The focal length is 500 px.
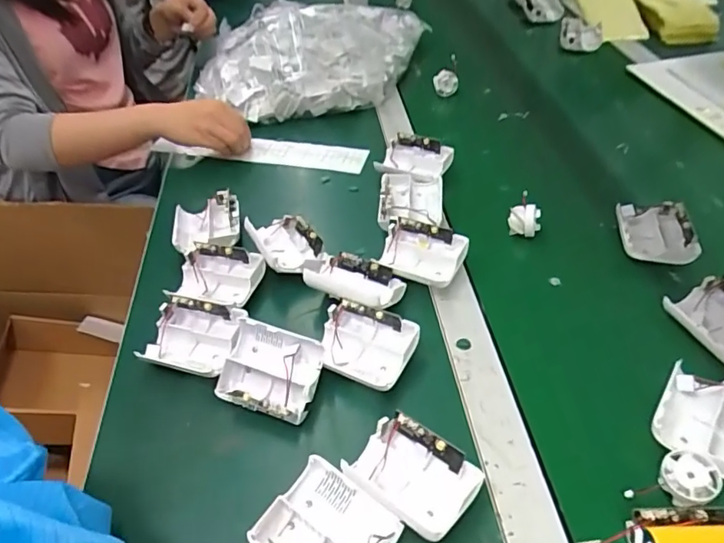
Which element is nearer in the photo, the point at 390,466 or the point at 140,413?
the point at 390,466

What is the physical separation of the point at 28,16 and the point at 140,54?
0.711 ft

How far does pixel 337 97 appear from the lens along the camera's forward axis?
28.25 inches

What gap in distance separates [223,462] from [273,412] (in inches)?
2.10

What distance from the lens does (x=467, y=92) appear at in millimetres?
798

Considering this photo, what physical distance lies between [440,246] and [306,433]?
0.228 m

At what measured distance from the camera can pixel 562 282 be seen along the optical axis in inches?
19.93

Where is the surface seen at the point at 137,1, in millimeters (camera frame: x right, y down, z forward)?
(-458, -549, 1026)

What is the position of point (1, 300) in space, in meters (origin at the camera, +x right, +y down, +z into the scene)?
(-0.665, 0.053, 0.927)

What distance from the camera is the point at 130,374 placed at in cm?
42.2

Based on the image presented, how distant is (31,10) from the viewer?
70.7 cm

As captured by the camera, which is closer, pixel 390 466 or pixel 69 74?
pixel 390 466

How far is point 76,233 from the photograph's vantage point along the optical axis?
82.8cm

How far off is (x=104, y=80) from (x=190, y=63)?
478 millimetres

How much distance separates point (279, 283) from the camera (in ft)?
1.597

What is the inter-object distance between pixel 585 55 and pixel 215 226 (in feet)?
2.389

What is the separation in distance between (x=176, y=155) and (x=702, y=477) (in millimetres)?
669

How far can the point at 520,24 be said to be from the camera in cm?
105.2

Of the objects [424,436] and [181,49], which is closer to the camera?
[424,436]

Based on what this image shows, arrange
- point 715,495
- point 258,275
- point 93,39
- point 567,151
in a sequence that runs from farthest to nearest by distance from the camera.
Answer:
point 93,39, point 567,151, point 258,275, point 715,495

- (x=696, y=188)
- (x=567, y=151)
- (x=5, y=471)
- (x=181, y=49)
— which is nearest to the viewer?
(x=5, y=471)

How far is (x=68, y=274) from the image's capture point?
90.0 cm

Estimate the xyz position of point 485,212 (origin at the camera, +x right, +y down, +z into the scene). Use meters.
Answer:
(0.144, -0.068, 0.582)
